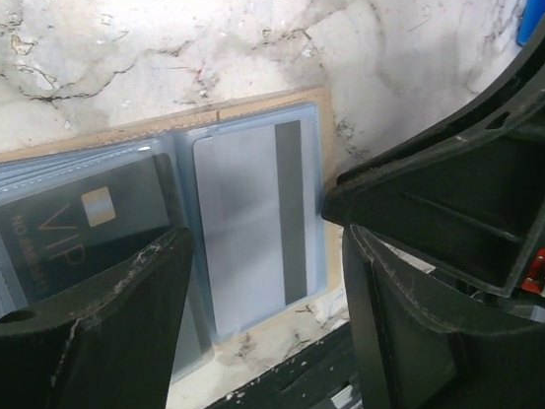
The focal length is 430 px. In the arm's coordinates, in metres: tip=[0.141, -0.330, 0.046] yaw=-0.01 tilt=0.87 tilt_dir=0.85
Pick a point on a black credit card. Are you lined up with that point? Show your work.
Black credit card: pixel (75, 228)
Spot straight below the gripper: (225, 213)
Offset right in the image ≈ -0.056 m
Offset up in the image ≈ 0.008 m (measured parallel to the ground, though from here the point appears below the landing spot)
Image right, in the arm's axes = (cos(yaw), sin(yaw)) = (cos(-0.01), sin(-0.01)) = (1.000, -0.010)
Image up, in the arm's axes = (-sin(yaw), cos(yaw)) = (0.010, 1.000)
Move = offset right · image right + offset up · image up = -0.056 · (1.000, -0.010) + 0.008 · (0.010, 1.000) = (-0.056, 0.009) m
Goal = tip + move = (0.141, -0.330) + (-0.056, 0.009) = (0.085, -0.321) m
Length of the move = √((-0.056)² + 0.009²) = 0.057 m
Lined up (within 0.02 m)? 0.057 ≥ 0.02, so no
